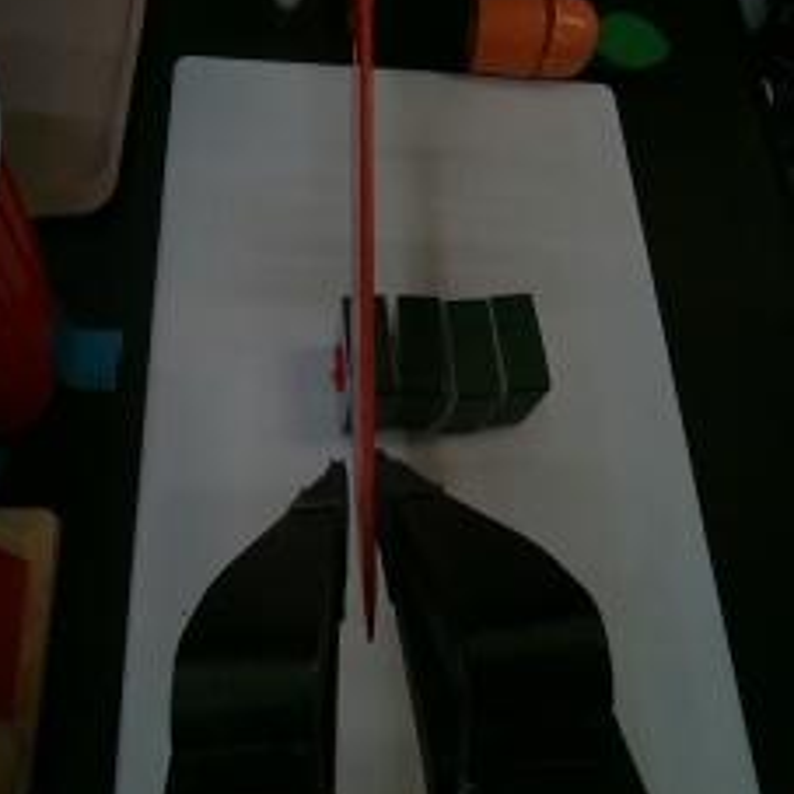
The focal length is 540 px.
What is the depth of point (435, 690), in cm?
10.7
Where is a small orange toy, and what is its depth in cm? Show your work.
Pixel: (529, 26)
Opposite edges: (470, 34), (596, 34)
Apparent size = 596 - 470 = 126 px
Actual size ≈ 7.6 cm
Distance = focal length × actual size / apparent size = 540 × 7.6 / 126 = 32.6 cm
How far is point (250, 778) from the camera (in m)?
0.068
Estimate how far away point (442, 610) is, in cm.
8.3
